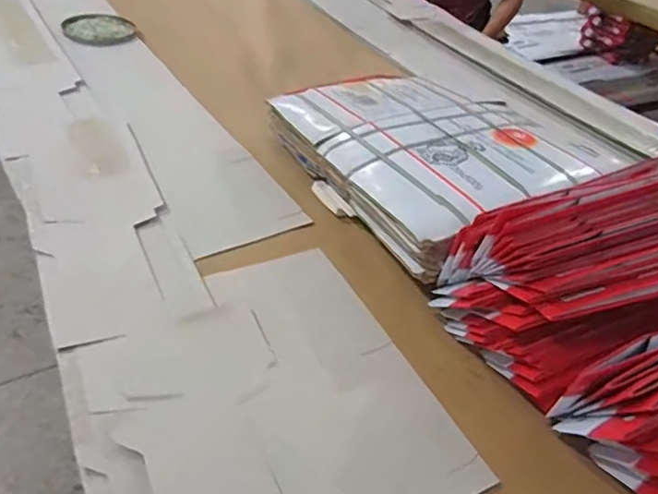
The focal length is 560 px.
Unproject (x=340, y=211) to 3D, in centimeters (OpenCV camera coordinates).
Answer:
(1.9, -5.8, 92.4)

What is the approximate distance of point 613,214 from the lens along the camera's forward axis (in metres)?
0.671

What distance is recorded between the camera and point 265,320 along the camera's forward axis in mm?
726

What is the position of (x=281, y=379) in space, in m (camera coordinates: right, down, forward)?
(-0.054, 0.154, 0.655)

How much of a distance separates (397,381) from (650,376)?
27.4 centimetres

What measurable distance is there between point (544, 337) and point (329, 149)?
1.509ft

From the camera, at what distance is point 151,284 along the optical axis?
76.6cm

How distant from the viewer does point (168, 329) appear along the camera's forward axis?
2.322 ft

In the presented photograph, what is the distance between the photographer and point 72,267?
2.513 feet

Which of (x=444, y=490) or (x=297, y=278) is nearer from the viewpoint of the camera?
(x=444, y=490)

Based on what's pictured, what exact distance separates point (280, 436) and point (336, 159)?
46.1 cm

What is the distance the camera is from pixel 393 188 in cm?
82.2

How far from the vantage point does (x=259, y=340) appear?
0.700 metres

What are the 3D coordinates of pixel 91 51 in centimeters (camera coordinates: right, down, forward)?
(-56.3, -46.6, 135.8)

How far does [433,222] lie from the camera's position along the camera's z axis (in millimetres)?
754

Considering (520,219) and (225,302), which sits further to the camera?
(225,302)

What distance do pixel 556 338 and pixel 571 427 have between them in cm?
10.3

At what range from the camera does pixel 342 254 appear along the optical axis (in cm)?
85.3

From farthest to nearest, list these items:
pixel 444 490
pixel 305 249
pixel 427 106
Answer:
pixel 427 106, pixel 305 249, pixel 444 490

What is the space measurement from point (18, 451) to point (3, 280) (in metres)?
0.663

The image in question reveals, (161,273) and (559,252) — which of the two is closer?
(559,252)

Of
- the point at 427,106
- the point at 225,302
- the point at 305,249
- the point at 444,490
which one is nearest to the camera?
the point at 444,490
